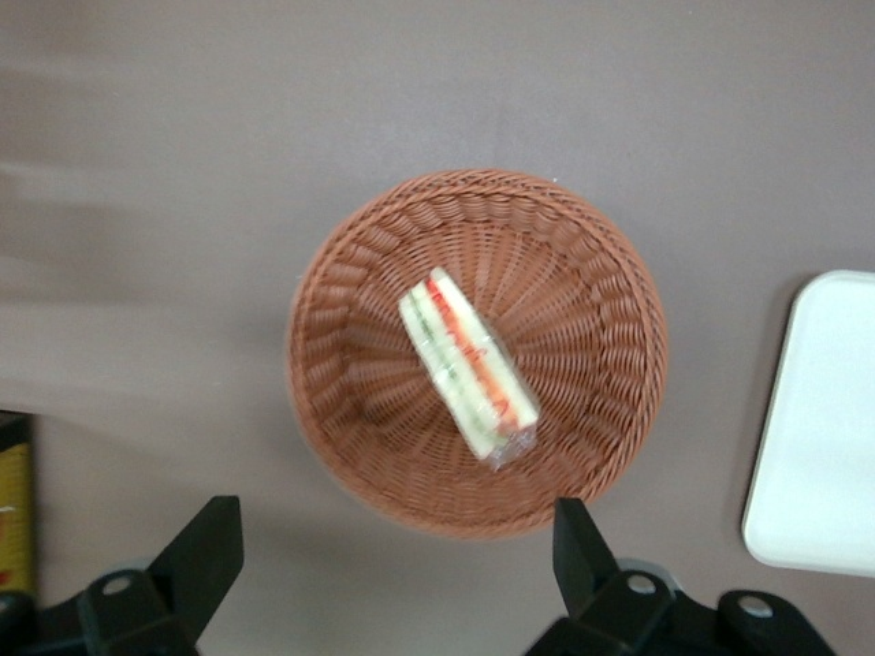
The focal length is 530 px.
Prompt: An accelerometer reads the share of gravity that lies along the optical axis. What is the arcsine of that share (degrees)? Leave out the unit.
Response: 79

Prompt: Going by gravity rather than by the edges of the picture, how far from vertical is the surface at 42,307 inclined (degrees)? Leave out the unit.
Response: 90

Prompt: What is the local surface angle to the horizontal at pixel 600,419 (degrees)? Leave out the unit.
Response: 59

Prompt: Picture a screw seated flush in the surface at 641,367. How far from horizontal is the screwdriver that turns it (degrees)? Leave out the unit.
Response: 26

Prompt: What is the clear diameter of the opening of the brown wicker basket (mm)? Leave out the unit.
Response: 273

